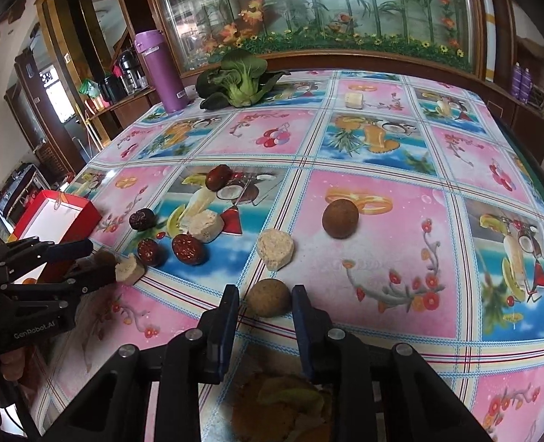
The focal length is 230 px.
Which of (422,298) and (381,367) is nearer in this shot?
(381,367)

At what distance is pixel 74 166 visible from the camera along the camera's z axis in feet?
7.992

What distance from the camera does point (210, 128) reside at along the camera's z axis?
0.318 meters

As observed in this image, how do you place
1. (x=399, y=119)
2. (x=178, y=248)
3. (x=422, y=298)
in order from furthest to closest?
(x=399, y=119) → (x=178, y=248) → (x=422, y=298)

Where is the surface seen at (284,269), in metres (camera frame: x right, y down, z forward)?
(0.008, 0.031, 0.141)

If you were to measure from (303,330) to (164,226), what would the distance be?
0.158 m

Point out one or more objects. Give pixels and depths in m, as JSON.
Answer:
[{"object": "tan round fruit", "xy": [267, 298], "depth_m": 0.112}]

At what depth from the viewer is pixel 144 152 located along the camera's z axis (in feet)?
1.043

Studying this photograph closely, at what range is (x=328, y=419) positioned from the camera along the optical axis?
7.7cm

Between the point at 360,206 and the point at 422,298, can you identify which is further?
the point at 360,206

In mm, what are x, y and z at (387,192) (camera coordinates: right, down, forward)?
(95, -25, 169)

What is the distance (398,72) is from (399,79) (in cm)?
75.9

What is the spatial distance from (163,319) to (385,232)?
0.162 m

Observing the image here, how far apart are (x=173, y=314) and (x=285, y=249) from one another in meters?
0.085

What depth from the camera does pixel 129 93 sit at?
50.34 inches

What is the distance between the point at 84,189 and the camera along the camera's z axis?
296mm

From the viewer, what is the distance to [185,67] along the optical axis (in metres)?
1.149

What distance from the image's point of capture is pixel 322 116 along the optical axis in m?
0.278
